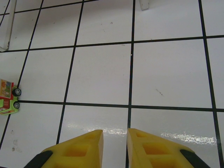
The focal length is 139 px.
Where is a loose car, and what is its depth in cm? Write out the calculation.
Location: (7, 97)
Opposite edges: (10, 82), (10, 113)
Size in the image = 113 - 82 = 31 px
Actual size ≈ 5.1 cm
Depth = focal length × actual size / size in the image = 139 × 5.1 / 31 = 22.9 cm
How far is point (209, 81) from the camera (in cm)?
17.2
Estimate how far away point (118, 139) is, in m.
0.177
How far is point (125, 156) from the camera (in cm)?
16.9
